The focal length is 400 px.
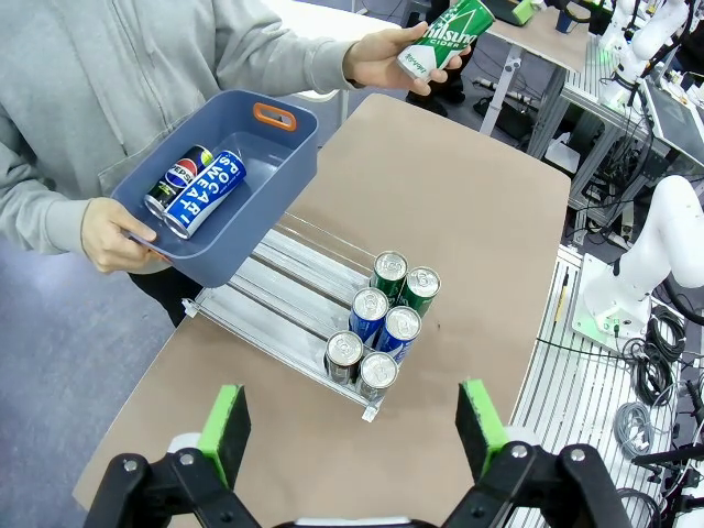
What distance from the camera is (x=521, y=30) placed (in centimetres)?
142.2

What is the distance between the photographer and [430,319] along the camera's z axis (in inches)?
27.97

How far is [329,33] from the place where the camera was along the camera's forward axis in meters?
1.227

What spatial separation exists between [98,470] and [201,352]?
295mm

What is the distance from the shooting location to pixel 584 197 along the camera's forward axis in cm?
190.5

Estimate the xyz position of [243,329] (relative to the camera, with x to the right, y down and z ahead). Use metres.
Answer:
(-0.191, 0.109, 0.667)

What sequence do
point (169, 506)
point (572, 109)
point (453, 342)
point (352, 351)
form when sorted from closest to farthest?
point (169, 506) → point (352, 351) → point (453, 342) → point (572, 109)

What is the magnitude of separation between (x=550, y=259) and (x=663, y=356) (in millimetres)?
470

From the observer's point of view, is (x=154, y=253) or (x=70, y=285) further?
(x=70, y=285)

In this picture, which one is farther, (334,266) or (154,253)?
(334,266)

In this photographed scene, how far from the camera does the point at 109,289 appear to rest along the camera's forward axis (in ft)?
5.349

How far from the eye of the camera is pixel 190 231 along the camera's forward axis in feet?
1.661

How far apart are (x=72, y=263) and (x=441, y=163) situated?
1.839 m

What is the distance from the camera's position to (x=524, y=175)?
92.5 centimetres

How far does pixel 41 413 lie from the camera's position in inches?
50.54

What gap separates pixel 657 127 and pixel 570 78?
46.4 cm

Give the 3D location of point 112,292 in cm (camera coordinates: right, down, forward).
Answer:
(-113.4, 11.8, 162.8)

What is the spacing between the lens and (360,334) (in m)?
0.602

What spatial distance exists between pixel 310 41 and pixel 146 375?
624mm

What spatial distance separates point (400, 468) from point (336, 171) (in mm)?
626

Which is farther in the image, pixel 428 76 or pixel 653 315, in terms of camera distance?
pixel 653 315

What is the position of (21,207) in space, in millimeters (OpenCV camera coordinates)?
(-458, -82, 404)

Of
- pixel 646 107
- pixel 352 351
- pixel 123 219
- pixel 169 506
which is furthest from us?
pixel 646 107
